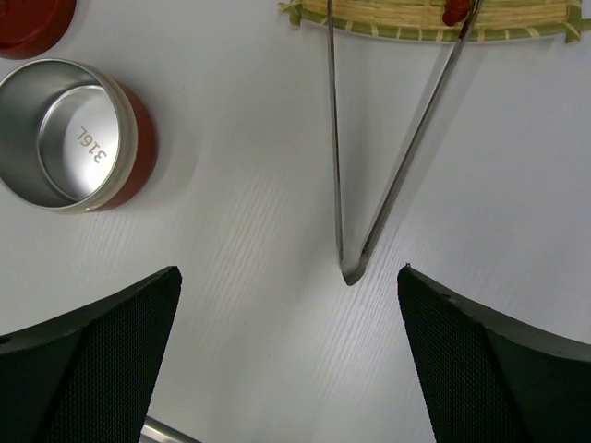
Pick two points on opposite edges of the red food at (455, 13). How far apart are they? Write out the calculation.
True size ≈ 1.7 cm
Edge pixels: (444, 13), (467, 13)
Apparent size = 467 - 444 = 23 px
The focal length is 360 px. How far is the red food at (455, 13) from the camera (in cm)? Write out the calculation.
Depth = focal length · true size / apparent size = 360 · 1.7 / 23 = 26.6 cm
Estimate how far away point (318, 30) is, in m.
0.29
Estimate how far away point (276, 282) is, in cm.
30.5
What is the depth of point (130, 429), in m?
0.10
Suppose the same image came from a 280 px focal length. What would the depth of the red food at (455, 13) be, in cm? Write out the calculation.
Depth = focal length · true size / apparent size = 280 · 1.7 / 23 = 20.7 cm
